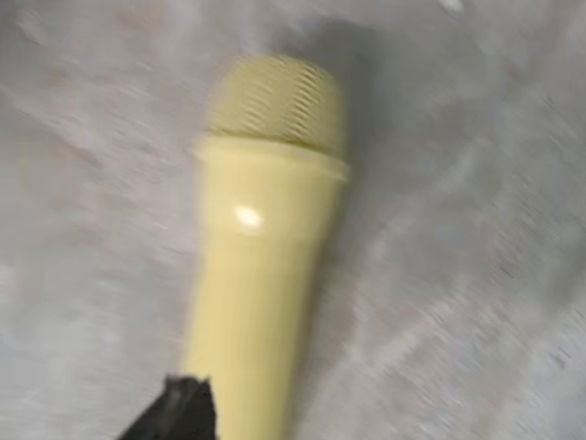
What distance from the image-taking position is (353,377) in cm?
22.0

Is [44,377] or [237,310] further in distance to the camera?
[44,377]

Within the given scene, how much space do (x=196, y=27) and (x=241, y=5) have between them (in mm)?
20

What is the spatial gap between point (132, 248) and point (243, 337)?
62 millimetres

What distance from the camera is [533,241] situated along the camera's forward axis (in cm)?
22.6

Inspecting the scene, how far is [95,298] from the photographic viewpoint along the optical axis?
0.230m

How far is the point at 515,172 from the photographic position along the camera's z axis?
0.231 m

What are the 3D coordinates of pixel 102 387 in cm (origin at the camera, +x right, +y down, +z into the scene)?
(-6.2, 5.2, 22.5)

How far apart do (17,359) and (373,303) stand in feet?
0.406

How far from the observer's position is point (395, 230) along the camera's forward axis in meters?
0.229

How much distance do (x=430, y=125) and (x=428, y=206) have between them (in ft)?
0.106

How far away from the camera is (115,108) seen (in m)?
0.241

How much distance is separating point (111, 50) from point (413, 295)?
0.494 ft

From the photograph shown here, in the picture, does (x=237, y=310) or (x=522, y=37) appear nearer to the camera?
(x=237, y=310)

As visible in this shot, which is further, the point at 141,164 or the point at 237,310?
the point at 141,164

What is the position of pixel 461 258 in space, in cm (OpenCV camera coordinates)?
(6.8, 1.4, 22.6)

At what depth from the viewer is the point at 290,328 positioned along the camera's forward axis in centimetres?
19.9

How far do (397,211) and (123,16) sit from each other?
134 mm

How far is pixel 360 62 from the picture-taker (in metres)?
0.241

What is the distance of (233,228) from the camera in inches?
7.70

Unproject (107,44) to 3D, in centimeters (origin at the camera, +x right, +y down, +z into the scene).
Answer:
(-7.1, -6.7, 24.6)
